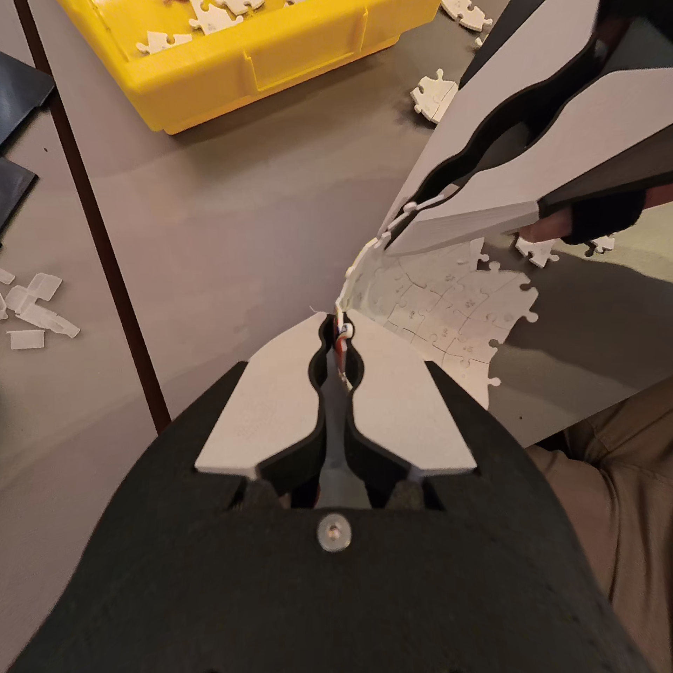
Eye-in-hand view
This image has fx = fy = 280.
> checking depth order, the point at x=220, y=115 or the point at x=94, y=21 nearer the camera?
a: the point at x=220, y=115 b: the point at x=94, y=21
b: the point at x=94, y=21
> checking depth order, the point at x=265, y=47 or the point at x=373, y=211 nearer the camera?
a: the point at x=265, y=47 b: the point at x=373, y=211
a: the point at x=265, y=47
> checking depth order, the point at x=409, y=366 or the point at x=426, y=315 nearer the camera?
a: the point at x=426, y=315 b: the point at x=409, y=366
b: the point at x=409, y=366
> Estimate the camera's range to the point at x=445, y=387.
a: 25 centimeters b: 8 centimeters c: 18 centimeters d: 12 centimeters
b: 8 centimeters
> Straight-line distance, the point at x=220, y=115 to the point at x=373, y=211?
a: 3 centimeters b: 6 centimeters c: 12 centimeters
c: 12 centimeters
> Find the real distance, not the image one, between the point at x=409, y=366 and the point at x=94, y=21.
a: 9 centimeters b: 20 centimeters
b: 20 centimeters
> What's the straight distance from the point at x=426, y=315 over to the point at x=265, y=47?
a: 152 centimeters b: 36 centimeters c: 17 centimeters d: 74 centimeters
c: 17 centimeters
